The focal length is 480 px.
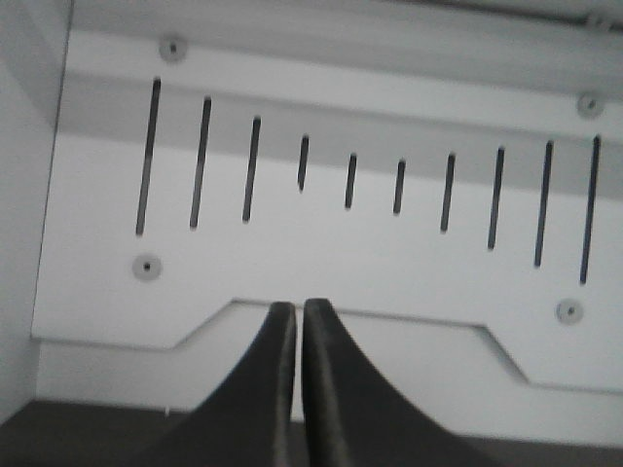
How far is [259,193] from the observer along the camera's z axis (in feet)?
3.075

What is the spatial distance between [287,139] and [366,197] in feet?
0.631

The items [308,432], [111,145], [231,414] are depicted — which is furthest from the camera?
[111,145]

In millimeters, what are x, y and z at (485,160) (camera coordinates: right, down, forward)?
(372, -106, 968)

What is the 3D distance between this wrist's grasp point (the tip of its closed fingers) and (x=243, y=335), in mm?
877

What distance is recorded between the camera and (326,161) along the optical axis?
0.947 metres

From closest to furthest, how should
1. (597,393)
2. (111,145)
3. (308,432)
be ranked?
(308,432)
(111,145)
(597,393)

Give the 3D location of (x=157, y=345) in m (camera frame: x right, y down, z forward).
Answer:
(-0.277, 0.259, 0.942)

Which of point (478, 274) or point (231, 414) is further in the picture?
point (478, 274)

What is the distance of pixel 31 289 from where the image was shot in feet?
2.896

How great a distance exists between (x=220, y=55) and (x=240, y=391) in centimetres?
93.2

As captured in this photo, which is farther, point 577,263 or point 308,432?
point 577,263

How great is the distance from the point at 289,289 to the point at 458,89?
52.3 centimetres

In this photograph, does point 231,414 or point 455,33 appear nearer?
point 231,414

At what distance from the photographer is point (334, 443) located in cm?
6.7

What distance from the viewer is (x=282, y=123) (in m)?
0.943

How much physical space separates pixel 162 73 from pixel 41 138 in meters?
0.246

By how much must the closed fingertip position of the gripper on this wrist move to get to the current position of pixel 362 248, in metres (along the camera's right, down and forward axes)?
(0.125, 0.041, 0.828)

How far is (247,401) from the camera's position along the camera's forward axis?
0.247 feet

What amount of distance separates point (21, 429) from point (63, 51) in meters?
0.674

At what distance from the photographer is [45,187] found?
2.919ft

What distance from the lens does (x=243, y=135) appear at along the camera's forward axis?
937mm

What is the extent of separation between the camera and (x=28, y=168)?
2.712 ft

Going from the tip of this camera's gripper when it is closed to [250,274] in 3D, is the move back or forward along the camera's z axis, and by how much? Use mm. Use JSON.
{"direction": "forward", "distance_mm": 815}

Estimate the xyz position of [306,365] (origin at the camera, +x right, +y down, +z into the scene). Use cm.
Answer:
(0.2, 3.5, 11.1)

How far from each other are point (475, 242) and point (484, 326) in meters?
0.168

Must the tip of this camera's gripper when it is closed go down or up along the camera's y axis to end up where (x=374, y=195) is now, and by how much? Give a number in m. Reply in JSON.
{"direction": "up", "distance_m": 0.065}
